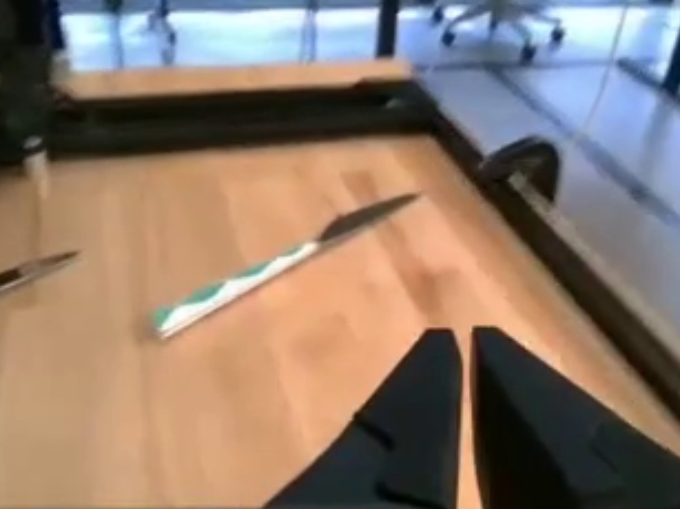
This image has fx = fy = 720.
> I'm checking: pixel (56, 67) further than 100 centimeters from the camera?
no
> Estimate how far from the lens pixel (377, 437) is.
Maybe 7.0 centimeters.
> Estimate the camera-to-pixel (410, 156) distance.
It's 59.6 centimeters away.
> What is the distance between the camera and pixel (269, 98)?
Pixel (269, 98) sits about 64.5 centimeters away.
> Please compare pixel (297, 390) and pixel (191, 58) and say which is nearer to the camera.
The closer one is pixel (297, 390).
